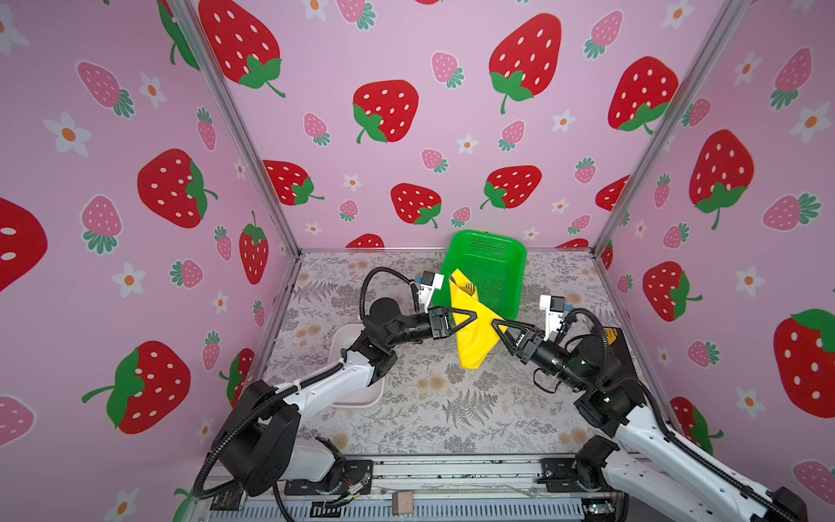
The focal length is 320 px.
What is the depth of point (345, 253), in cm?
124.7
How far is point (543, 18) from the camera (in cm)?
73.3
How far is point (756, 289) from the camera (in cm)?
65.9
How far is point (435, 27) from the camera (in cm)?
74.5
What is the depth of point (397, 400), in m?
0.87
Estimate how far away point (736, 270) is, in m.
0.69
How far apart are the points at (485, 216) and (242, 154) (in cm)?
80.2
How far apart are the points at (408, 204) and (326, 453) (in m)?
0.80
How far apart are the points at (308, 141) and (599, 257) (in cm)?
113.8
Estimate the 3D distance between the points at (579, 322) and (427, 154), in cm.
73.1
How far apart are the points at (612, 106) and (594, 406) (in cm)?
80.4
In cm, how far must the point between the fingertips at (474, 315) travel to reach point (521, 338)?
11.2
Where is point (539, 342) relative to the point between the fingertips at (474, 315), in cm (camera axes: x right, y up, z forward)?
11.0, -4.2, -8.9
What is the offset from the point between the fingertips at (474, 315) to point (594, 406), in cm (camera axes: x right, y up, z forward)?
19.2, -14.6, -13.2
